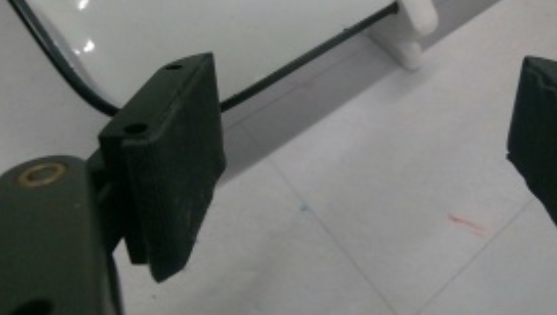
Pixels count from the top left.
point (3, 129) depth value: 17.4cm
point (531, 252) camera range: 14.7cm
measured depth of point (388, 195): 15.8cm
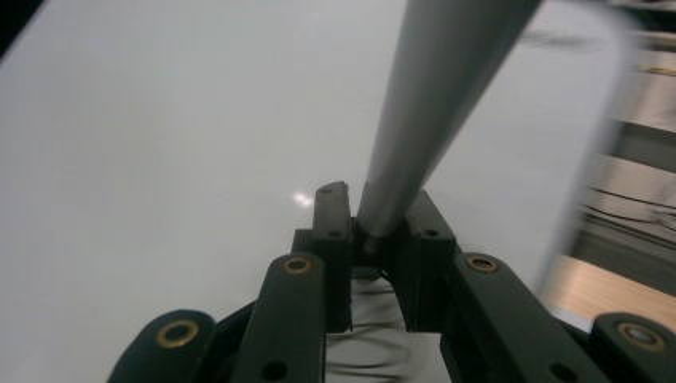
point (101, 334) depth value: 15.4cm
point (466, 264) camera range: 7.2cm
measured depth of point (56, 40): 25.2cm
